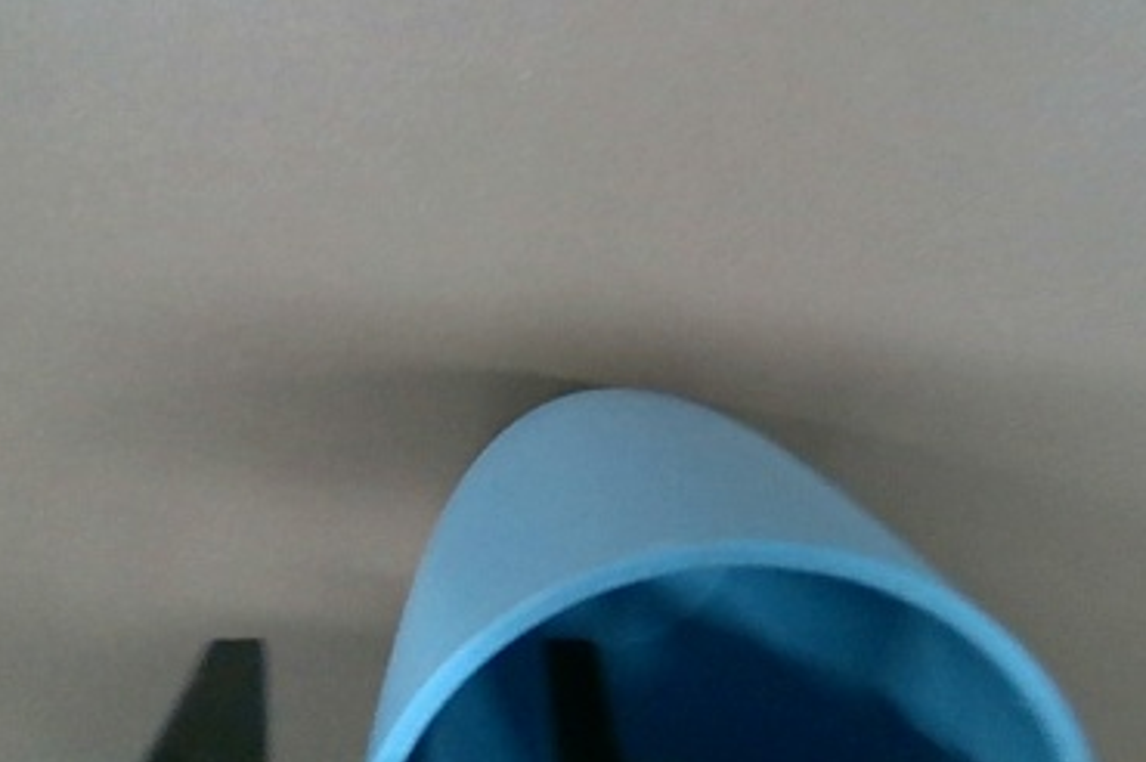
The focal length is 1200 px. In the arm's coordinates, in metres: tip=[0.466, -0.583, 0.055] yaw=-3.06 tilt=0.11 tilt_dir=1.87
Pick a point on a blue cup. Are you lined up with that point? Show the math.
Blue cup: pixel (791, 658)
Where the gripper would land: (398, 708)
Error right in the picture ≈ 0.061 m
Error up in the picture ≈ -0.009 m (measured in the arm's xy plane; from this camera angle, the point appears above the landing spot)
Picture right, in the arm's axes = (cos(yaw), sin(yaw)) = (cos(-3.06), sin(-3.06)) = (-0.997, -0.082)
Picture up, in the arm's axes = (-sin(yaw), cos(yaw)) = (0.082, -0.997)
Move = error right * picture right + error up * picture up = 0.061 * (-0.997, -0.082) + (-0.009) * (0.082, -0.997) = (-0.062, 0.004) m
Target = tip + move = (0.466, -0.583) + (-0.062, 0.004) = (0.404, -0.579) m
Length of the move = sqrt((-0.062)^2 + 0.004^2) = 0.062 m
Lined up (within 0.02 m)? 0.062 >= 0.02, so no
